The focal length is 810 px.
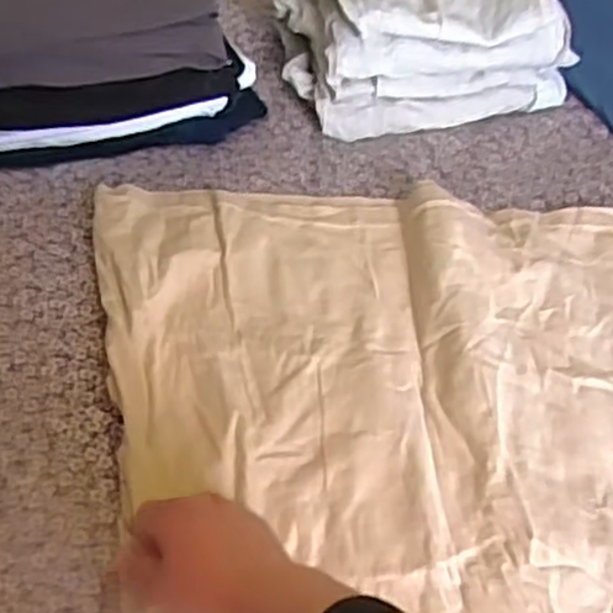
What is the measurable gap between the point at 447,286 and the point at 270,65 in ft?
1.206

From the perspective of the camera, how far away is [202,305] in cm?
65.8

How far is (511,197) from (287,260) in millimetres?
243

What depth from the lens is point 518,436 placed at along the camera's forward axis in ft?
2.009

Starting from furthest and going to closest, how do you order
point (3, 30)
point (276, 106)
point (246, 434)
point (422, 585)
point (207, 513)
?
point (276, 106) > point (3, 30) > point (246, 434) > point (422, 585) > point (207, 513)

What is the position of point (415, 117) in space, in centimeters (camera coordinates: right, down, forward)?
(10.9, -18.9, 84.6)

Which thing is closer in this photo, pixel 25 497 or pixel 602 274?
pixel 25 497

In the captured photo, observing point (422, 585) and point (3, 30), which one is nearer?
point (422, 585)

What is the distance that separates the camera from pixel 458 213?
73.2cm

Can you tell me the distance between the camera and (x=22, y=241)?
68.3 centimetres

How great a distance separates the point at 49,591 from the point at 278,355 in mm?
240

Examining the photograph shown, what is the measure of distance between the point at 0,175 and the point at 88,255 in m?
0.135

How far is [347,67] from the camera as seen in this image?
0.816 metres

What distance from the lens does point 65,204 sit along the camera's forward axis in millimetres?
725

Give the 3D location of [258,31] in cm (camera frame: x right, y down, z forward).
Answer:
(-5.6, -31.2, 95.3)

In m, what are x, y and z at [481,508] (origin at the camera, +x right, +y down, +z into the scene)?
(0.123, 0.142, 0.569)

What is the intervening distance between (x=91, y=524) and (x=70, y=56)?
40.1 centimetres

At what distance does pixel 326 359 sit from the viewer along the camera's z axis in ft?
2.082

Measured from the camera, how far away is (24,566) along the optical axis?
0.507 meters

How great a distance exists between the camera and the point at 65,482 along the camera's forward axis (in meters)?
0.547

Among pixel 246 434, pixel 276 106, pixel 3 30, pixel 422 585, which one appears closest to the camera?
pixel 422 585

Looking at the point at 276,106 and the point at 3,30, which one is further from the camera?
the point at 276,106

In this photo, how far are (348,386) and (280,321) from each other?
8.2cm
